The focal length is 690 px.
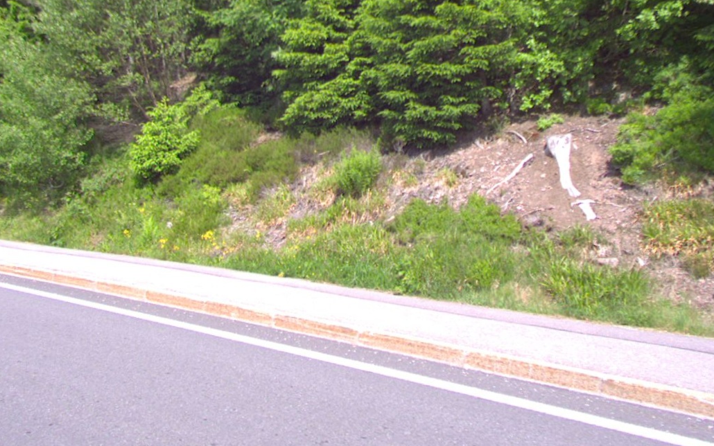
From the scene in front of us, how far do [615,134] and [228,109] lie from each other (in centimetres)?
801

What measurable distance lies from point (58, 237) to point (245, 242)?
498 centimetres

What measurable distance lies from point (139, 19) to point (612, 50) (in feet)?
32.1

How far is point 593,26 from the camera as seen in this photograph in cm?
1106

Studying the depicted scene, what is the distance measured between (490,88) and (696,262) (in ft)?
13.3

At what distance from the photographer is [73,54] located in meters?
16.8

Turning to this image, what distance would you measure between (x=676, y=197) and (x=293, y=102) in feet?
24.1

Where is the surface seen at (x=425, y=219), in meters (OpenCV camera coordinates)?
(0.93, -0.05, 9.57)

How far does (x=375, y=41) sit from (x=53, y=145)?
881 cm

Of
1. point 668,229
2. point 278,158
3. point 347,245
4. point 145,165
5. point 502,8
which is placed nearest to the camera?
point 668,229

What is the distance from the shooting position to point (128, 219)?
1235cm

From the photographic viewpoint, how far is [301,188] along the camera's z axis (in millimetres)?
11564

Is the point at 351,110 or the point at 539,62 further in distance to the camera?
the point at 351,110

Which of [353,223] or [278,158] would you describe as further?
[278,158]

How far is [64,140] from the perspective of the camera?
14970 mm

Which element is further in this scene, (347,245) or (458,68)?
(458,68)

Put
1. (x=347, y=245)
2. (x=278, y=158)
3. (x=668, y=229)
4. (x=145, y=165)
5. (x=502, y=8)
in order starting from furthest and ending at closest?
(x=145, y=165), (x=278, y=158), (x=502, y=8), (x=347, y=245), (x=668, y=229)

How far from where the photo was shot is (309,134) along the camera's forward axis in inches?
476

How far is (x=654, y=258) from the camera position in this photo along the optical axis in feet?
25.9

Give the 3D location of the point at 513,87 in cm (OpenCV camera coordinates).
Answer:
(272, -230, 1208)

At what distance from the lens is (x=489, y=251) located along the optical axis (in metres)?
8.46

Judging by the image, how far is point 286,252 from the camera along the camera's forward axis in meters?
10.3

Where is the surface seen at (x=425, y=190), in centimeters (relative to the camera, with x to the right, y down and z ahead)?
(100, -47, 1026)
